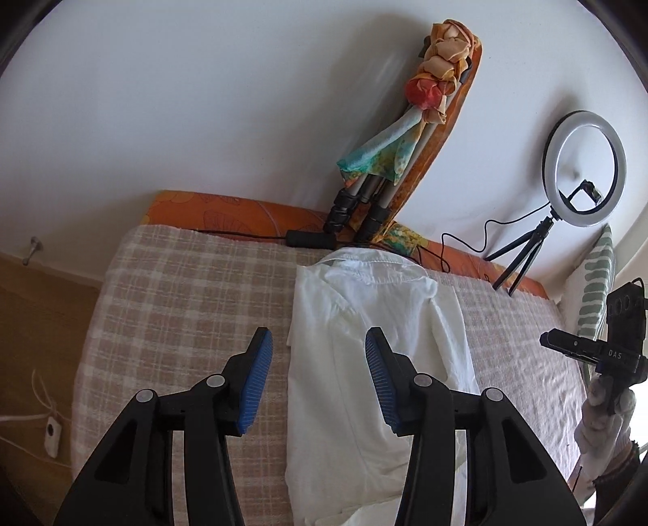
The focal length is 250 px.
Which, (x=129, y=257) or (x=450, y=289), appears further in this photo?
(x=450, y=289)

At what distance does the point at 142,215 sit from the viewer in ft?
1.081

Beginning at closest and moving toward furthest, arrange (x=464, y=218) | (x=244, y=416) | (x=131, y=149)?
(x=244, y=416), (x=131, y=149), (x=464, y=218)

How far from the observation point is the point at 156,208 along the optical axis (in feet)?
0.911

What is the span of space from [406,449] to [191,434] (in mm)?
209

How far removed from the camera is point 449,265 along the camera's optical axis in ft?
1.366

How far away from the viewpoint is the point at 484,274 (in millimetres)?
457

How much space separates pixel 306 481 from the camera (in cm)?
14.0

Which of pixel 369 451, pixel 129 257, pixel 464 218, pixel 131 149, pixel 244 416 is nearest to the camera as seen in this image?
pixel 244 416

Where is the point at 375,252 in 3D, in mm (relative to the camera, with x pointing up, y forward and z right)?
(20, 320, 72)

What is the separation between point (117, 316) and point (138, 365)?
0.054 metres

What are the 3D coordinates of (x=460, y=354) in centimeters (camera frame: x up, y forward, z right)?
(-10.8, 26.3, 17.6)

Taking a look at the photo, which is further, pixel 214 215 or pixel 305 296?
pixel 214 215

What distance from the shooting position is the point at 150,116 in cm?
21.4

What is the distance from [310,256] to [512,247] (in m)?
0.467

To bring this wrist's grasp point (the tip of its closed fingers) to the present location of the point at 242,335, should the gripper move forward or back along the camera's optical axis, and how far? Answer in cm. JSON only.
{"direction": "forward", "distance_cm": 8.4}

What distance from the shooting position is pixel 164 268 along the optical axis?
0.225 meters

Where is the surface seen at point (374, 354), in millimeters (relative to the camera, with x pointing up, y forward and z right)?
(-37, 100, 23)

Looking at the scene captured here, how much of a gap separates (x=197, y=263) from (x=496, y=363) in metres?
0.442

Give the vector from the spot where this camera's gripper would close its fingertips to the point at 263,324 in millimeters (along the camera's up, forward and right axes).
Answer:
(-19, 99, -54)

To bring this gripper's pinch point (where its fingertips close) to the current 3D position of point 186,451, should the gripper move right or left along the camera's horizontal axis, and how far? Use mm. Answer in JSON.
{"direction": "left", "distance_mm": 35}

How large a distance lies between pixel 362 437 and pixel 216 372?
0.452ft

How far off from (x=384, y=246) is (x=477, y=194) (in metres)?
0.201

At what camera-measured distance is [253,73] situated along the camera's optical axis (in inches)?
8.04

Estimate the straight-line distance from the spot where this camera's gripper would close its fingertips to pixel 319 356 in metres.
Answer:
0.094

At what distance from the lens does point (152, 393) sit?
0.064 meters

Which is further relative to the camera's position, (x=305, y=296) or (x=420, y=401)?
(x=305, y=296)
